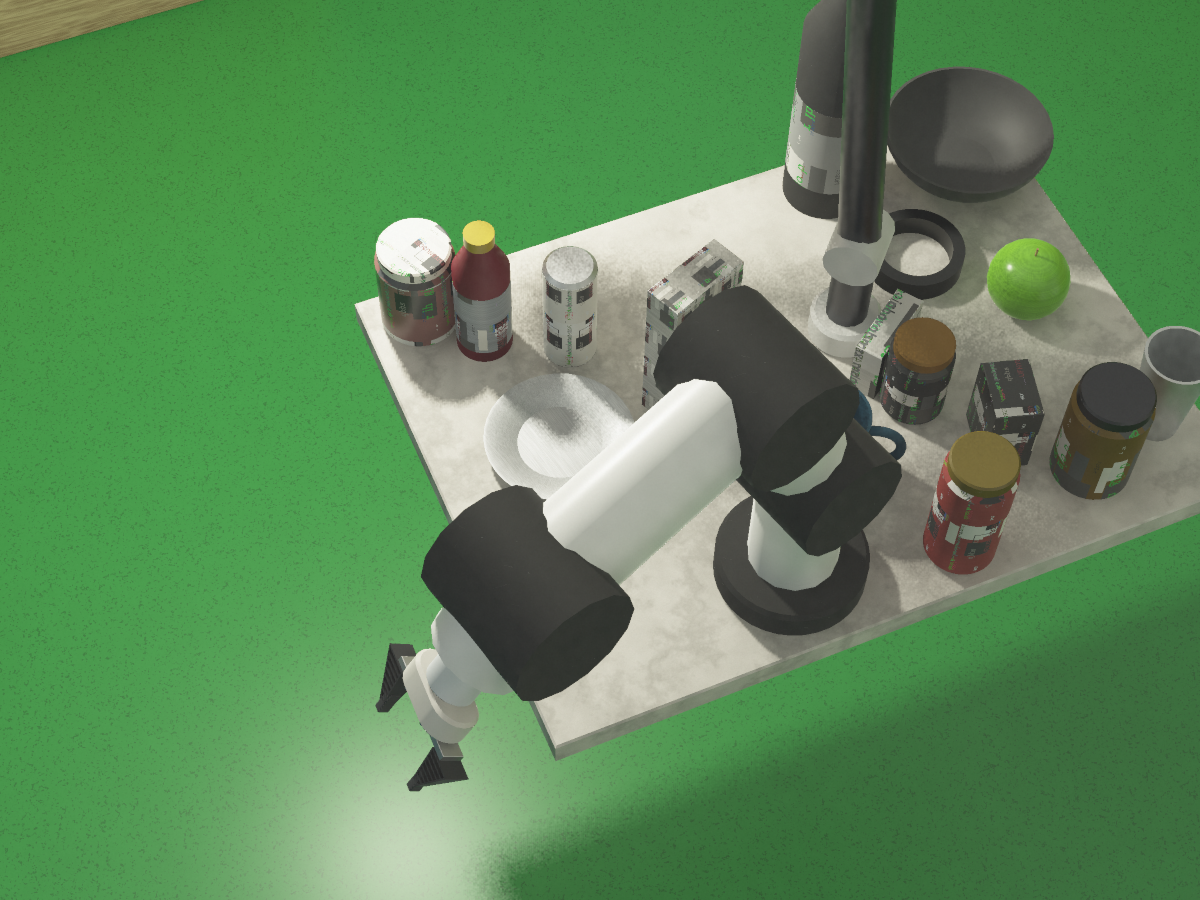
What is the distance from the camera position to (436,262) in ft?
6.468

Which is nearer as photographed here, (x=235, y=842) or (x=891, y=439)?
(x=891, y=439)

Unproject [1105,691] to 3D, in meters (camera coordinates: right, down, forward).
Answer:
(0.668, 0.319, 2.710)

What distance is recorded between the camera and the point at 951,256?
211.7cm

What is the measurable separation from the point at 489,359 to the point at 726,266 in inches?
11.39

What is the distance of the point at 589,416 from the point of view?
201.1 cm

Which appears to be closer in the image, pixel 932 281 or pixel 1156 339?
pixel 1156 339

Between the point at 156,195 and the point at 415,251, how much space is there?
129.6cm

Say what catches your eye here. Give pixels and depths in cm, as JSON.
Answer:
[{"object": "jar", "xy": [415, 281], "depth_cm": 197.0}]

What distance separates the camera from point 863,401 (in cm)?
193.5

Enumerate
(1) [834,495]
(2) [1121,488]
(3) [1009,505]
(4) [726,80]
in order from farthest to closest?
(4) [726,80] → (2) [1121,488] → (3) [1009,505] → (1) [834,495]

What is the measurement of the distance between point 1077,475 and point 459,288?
613mm

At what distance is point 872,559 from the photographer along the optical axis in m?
1.931

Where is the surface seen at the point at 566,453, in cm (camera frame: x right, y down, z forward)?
(-3.2, 0.3, 198.7)

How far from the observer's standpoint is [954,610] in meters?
2.774

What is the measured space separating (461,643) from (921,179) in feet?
2.798

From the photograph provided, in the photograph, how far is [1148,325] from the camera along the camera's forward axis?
3.042 metres

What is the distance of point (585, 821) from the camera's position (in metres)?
2.600
